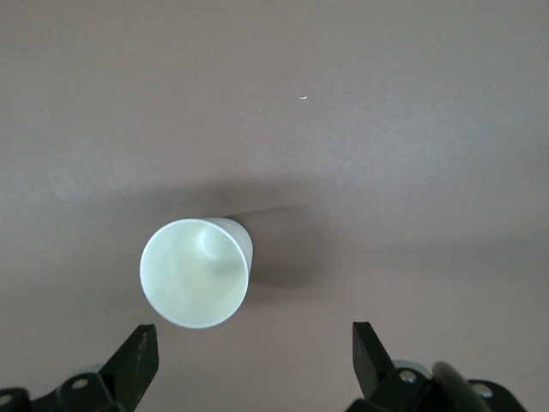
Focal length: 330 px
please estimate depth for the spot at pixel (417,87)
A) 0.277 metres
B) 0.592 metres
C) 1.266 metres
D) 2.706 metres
A) 0.277 metres
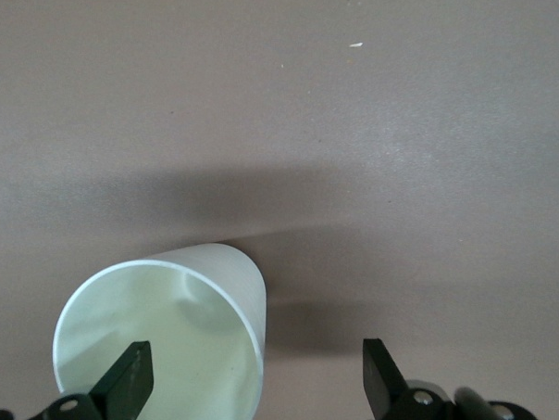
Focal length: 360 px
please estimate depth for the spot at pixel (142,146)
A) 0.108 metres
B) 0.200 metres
B) 0.200 metres
